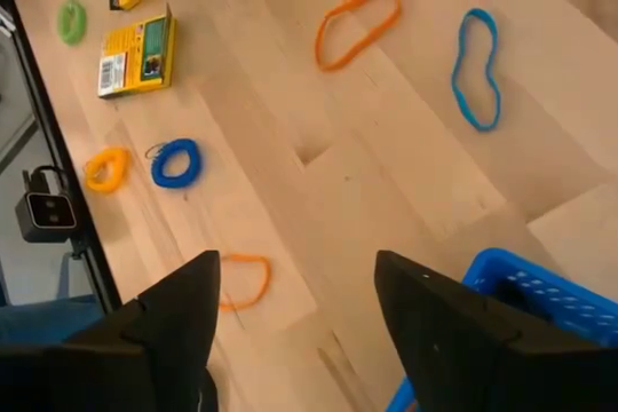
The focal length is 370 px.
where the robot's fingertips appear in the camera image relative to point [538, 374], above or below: above
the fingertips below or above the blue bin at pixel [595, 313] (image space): above
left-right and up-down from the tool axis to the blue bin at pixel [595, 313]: right 14.0 cm, down 5.0 cm
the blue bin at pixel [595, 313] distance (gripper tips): 15.5 cm
